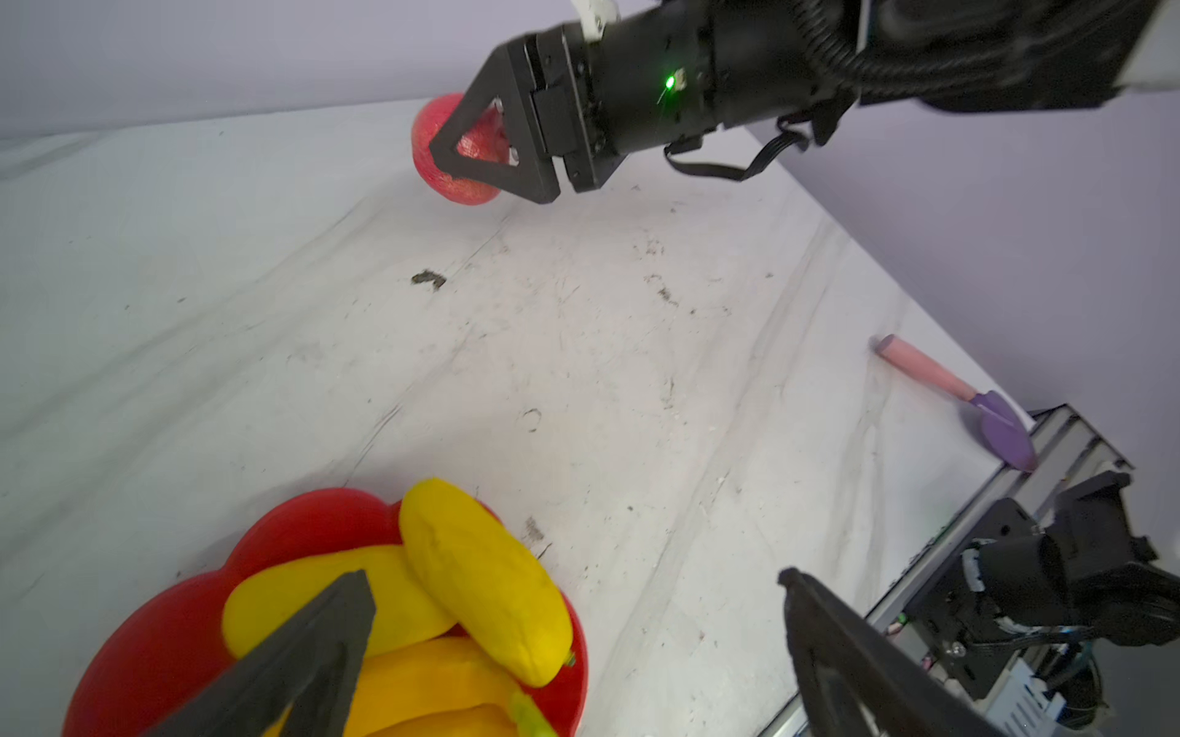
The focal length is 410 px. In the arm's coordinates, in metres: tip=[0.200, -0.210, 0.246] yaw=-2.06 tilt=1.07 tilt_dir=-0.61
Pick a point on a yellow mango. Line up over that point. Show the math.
Yellow mango: pixel (477, 569)
Spot straight below the gripper: (518, 635)
Offset right in the picture ≈ -0.024 m
Offset up in the picture ≈ 0.027 m
Picture right, in the arm's axes = (cos(yaw), sin(yaw)) = (cos(-2.06), sin(-2.06)) = (-0.470, -0.883)
Picture up, in the arm's axes = (-sin(yaw), cos(yaw)) = (0.883, -0.470)
Move = offset right × picture right + offset up × picture up = -0.024 × (-0.470, -0.883) + 0.027 × (0.883, -0.470) = (0.035, 0.009) m
Target = tip + move = (0.200, -0.210) + (0.035, 0.009) = (0.235, -0.201) m
Distance to move = √(0.035² + 0.009²) = 0.036 m
Lined up to begin with (within 0.02 m)? 0.036 ≥ 0.02, so no
